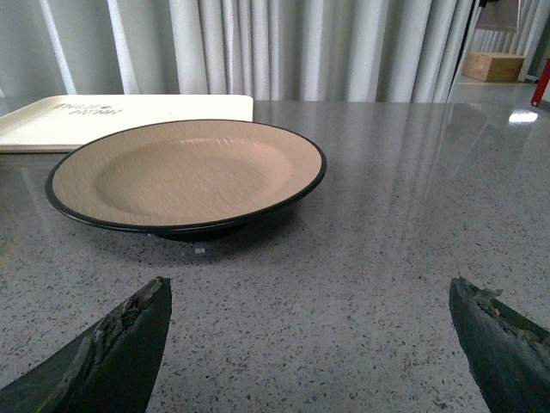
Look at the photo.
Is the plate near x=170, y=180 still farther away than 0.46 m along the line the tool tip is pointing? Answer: nope
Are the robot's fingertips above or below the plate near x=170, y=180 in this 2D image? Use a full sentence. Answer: In the 2D image, the robot's fingertips are below the plate near x=170, y=180.
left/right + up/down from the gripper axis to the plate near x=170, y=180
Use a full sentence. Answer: Move the gripper 0.105 m to the left and 0.064 m down.
